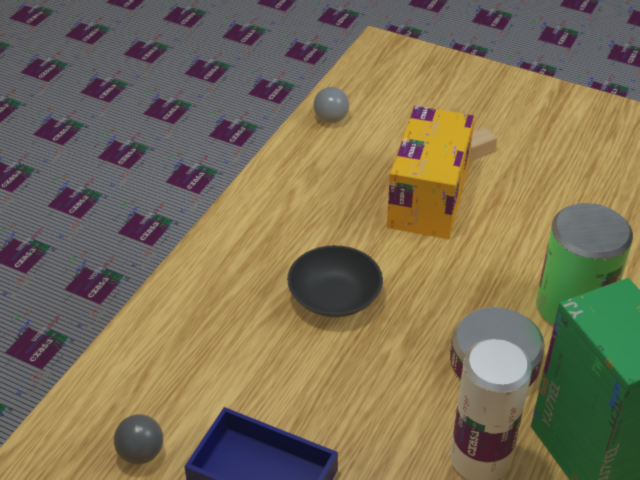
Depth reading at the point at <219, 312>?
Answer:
105.5 cm
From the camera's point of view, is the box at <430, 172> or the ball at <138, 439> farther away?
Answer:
the box
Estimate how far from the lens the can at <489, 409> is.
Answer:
84.0 cm
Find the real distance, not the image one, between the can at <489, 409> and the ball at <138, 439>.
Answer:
29.4 cm
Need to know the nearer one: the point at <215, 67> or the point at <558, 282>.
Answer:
the point at <558, 282>
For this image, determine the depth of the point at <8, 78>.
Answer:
236.4 cm
